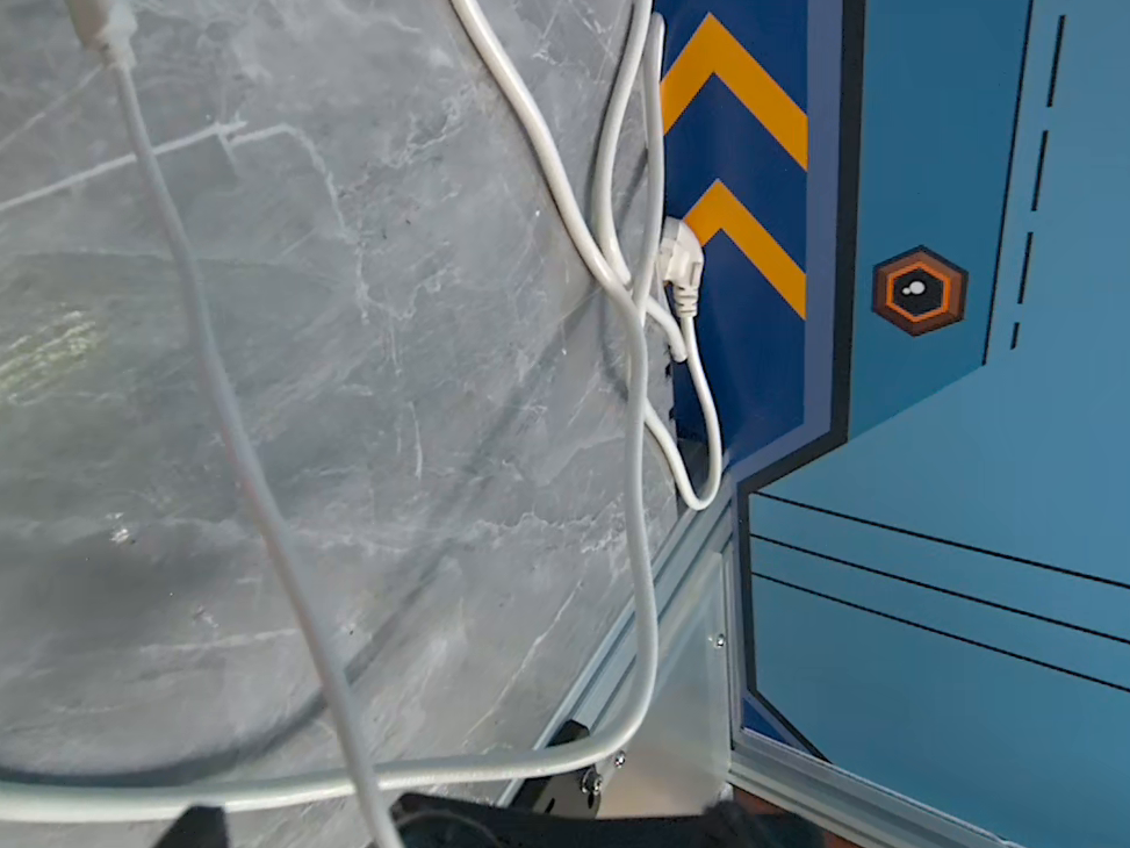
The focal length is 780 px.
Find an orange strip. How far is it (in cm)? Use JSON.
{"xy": [715, 218], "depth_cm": 46.2}
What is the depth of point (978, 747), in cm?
54.4
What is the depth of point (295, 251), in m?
0.219
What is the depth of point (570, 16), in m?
0.307
